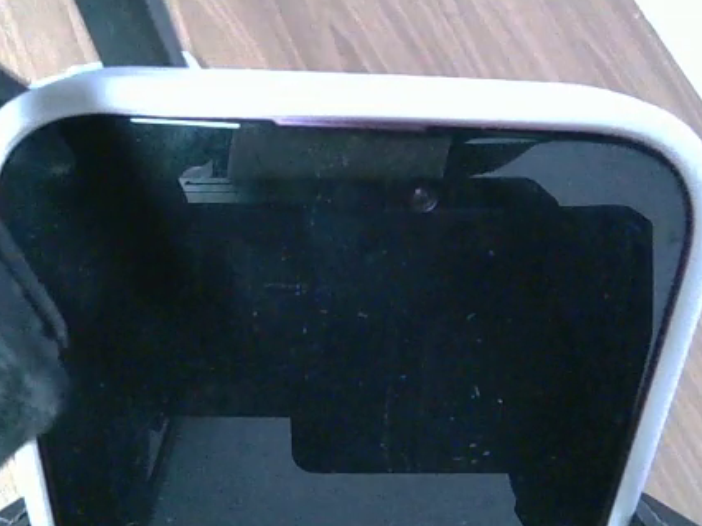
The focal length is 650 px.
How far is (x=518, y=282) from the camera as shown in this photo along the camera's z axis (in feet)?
0.220

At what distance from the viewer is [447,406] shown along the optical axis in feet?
0.240

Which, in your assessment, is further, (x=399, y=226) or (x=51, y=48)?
(x=51, y=48)

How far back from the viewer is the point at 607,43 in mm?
434

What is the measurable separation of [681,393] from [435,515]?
1.066ft

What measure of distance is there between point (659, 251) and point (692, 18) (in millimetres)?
461

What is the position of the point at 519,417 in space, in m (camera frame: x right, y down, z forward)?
(0.019, 0.018, 0.073)

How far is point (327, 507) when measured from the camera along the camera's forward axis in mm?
78

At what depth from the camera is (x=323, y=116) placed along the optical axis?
59 millimetres

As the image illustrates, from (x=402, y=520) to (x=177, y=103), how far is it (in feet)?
0.181

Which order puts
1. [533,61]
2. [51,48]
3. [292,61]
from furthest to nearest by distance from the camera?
[533,61], [292,61], [51,48]

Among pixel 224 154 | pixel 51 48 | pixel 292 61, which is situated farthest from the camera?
pixel 292 61

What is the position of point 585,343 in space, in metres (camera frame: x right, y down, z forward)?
(0.025, 0.009, 0.070)

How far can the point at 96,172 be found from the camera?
61 mm

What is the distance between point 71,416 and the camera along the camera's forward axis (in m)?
0.070

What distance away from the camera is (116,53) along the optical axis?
0.307 ft

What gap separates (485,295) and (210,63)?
1.053 ft

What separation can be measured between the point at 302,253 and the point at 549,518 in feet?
0.149

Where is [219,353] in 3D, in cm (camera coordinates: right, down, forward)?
(-1.4, 1.0, 7.0)

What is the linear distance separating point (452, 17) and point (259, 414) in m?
0.382

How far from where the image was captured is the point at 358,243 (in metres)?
0.065

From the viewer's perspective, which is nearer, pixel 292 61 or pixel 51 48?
pixel 51 48
